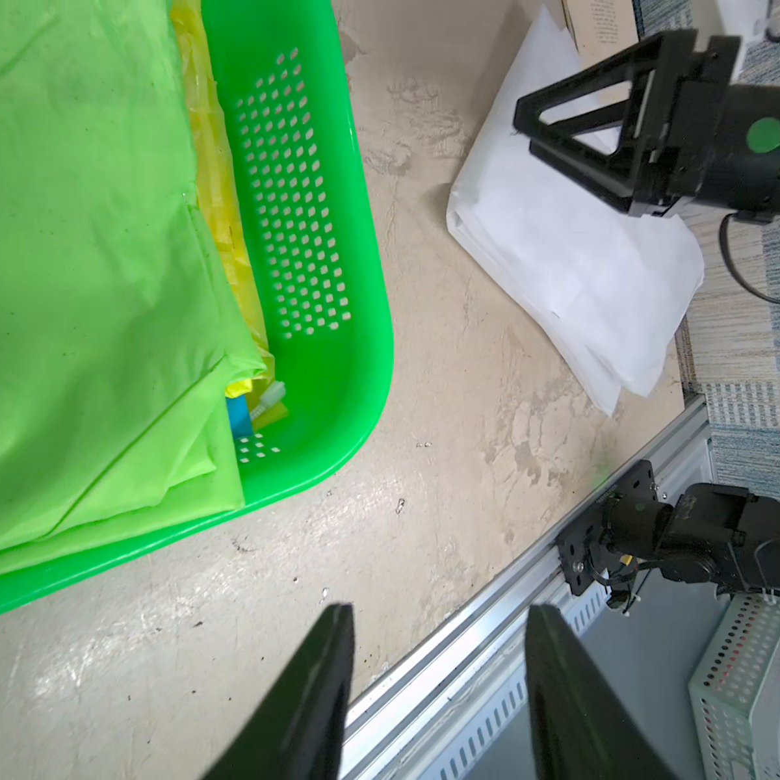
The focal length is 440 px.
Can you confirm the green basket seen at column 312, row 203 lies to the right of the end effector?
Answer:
no
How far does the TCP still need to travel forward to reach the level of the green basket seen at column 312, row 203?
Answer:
About 19.0 cm.
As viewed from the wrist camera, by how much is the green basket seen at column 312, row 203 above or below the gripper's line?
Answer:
That's 6.1 cm up, gripper frame.
